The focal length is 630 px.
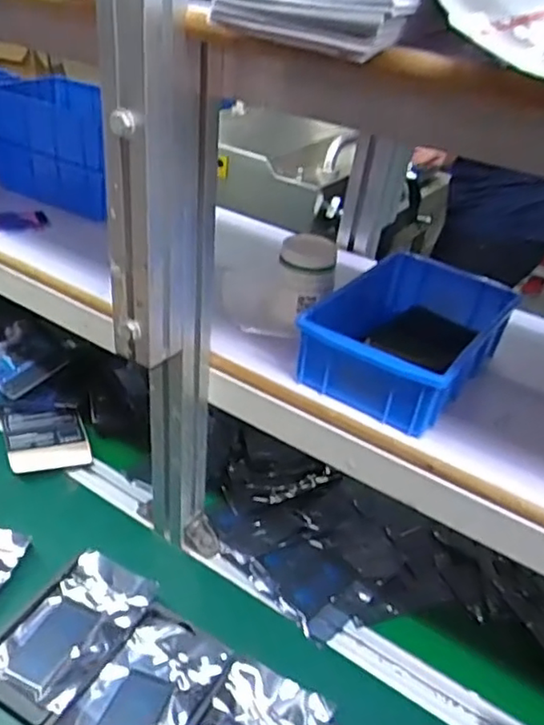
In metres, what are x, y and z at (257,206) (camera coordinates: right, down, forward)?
(-0.032, -0.331, 1.388)

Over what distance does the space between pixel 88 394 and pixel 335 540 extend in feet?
1.23

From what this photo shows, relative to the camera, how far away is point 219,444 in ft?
2.54

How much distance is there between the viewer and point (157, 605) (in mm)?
590

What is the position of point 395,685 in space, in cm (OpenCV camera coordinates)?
(11.4, 29.8, 56.9)

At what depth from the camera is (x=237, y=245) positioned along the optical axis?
2.479 feet

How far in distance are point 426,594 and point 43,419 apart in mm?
501

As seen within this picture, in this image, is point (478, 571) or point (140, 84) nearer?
point (140, 84)

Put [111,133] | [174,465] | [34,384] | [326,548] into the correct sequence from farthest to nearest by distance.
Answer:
[34,384]
[326,548]
[174,465]
[111,133]

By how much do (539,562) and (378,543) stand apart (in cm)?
23.6

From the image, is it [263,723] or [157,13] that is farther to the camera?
[263,723]

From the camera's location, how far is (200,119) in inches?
17.96

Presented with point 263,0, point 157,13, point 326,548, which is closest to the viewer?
point 263,0

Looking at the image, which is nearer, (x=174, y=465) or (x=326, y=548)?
(x=174, y=465)

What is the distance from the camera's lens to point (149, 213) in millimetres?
442

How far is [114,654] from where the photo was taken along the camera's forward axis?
0.54 metres

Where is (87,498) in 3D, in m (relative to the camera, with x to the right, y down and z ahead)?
(-0.215, 0.159, 0.718)

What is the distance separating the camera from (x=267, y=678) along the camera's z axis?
1.771 feet

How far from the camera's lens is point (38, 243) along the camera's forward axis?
2.427 feet

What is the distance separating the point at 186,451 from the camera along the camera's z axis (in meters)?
0.61

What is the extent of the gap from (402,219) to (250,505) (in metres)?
1.20

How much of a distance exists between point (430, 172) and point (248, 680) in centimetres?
160.0

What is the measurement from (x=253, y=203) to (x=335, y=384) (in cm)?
93.5
